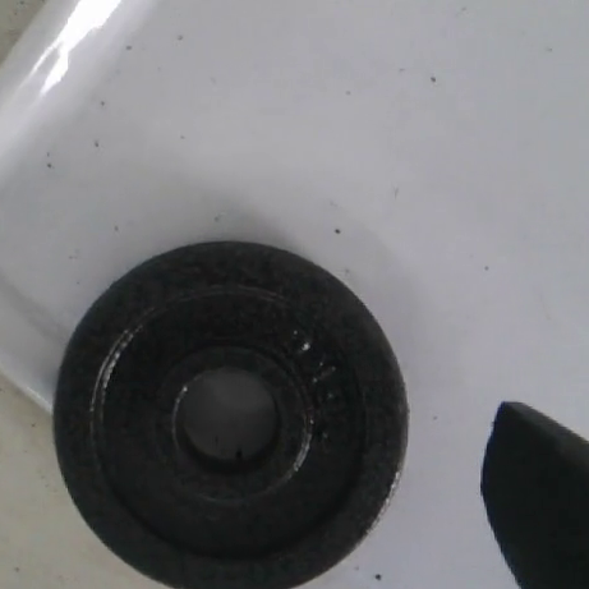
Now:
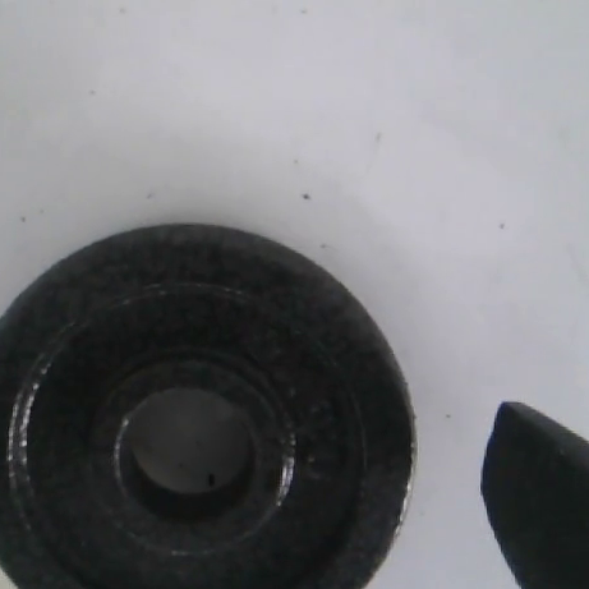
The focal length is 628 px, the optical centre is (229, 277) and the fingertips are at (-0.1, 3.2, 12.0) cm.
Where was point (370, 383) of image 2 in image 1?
[376, 378]
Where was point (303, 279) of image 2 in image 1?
[331, 291]
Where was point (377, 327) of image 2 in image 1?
[385, 336]
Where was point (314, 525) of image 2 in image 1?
[322, 489]
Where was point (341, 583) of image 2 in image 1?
[341, 537]
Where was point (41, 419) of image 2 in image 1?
[118, 382]
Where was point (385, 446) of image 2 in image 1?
[384, 429]
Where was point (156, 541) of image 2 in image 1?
[198, 488]
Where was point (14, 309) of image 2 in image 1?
[108, 294]
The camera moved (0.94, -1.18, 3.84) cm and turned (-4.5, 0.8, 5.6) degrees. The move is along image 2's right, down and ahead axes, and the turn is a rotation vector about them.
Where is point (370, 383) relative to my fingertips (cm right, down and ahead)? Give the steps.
Match in image 1: (376, 378)
Lens distortion: small
Corrected for the turn = (376, 378) rotated by (4.5, -0.8, -5.6) degrees = (372, 314)
Shift in y = 314 − 383 = -69 px
Pixels from centre = 314 − 277 = 37 px
Depth = (focal length × move down − pixels from centre × move ahead) / shift = (628 × (-1.18) − 37 × 3.84) / (-69) = (-741.04 − 142.08) / (-69) = -883.12 / (-69) = 12.8 cm
Right of the camera = (x − centre x) × depth / focal length = (370 − 229) × 12.8 / 628 = 2.9 cm
Down from the camera = (y − centre y) × depth / focal length = (383 − 277) × 12.8 / 628 = 2.2 cm
Offset = (right, down, depth) − fingertips = (2.9, 2.2, 12.8) − (-0.1, 3.2, 12.0) = (3.0, -1.0, 0.8) cm
Would the fingertips close on that exact spot? maybe
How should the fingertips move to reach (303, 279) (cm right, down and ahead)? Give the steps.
Match in image 1: (331, 291)
Lens distortion: small
Corrected for the turn = (331, 291) rotated by (4.5, -0.8, -5.6) degrees = (321, 232)
Shift in y = 232 − 279 = -47 px
Pixels from centre = 232 − 277 = -45 px
Depth = (focal length × move down − pixels from centre × move ahead) / shift = (628 × (-1.18) − (-45) × 3.84) / (-47) = (-741.04 − (-172.8)) / (-47) = -568.24 / (-47) = 12.1 cm
Right of the camera = (x − centre x) × depth / focal length = (303 − 229) × 12.1 / 628 = 1.4 cm
Down from the camera = (y − centre y) × depth / focal length = (279 − 277) × 12.1 / 628 = 0.0 cm
Offset = (right, down, depth) − fingertips = (1.4, 0.0, 12.1) − (-0.1, 3.2, 12.0) = (1.5, -3.2, 0.1) cm
Would the fingertips close on that exact spot? no
